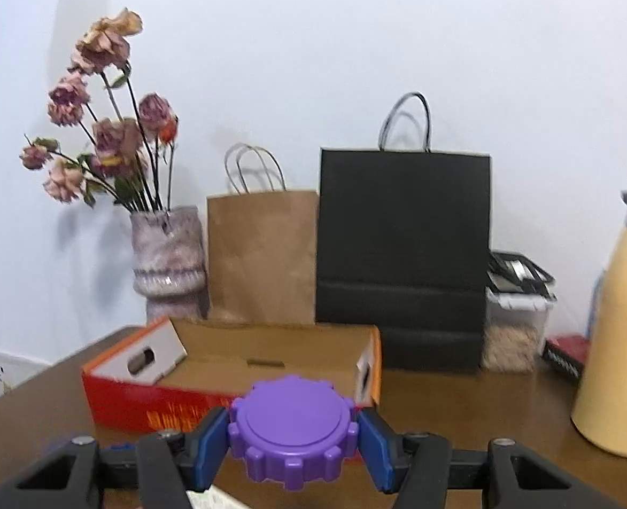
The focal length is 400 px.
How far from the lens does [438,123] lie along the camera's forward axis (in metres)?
0.62

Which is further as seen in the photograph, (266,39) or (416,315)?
(266,39)

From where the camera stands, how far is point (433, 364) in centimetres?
55.3

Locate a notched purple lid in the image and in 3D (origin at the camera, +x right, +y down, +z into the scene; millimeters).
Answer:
(293, 431), at (-6, 60, 125)

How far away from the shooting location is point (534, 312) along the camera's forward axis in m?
0.53

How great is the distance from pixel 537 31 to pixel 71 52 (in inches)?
39.03

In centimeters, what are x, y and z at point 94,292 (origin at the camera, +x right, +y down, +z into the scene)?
(-50.4, 7.2, 81.6)

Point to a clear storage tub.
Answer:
(515, 332)

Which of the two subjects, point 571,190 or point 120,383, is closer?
point 120,383

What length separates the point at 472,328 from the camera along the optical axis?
53.6 centimetres

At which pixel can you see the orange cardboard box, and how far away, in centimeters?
[165, 396], 35.6 centimeters

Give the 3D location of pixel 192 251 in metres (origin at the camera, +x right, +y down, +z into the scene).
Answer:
(-0.205, -0.008, 0.656)

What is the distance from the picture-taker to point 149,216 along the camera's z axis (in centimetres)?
60.9

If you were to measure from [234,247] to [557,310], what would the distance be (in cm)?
58.6

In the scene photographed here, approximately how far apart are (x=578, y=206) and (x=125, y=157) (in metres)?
0.75

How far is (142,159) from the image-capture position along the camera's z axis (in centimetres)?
64.2

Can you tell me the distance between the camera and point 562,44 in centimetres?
54.4

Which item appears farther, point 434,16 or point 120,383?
point 434,16

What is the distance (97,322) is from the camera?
82.5 centimetres
